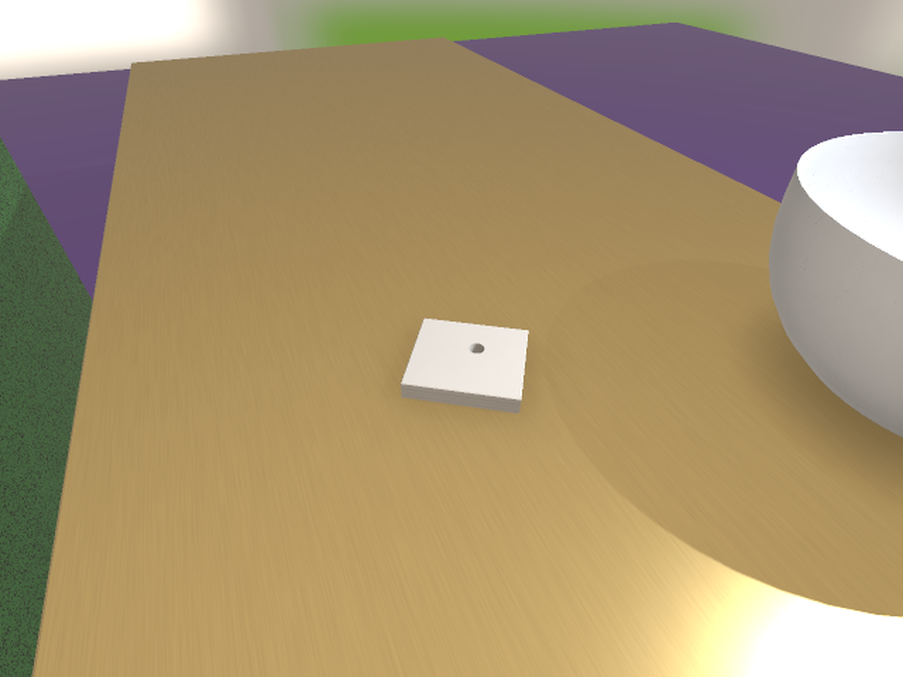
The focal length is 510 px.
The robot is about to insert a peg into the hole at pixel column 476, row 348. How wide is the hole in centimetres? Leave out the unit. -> 1.0
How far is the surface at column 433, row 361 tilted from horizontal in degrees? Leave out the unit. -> 0
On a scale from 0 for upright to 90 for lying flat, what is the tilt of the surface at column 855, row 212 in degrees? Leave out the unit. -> 19
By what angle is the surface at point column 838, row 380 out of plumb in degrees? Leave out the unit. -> 36
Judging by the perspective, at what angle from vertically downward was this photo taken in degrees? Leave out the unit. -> 49
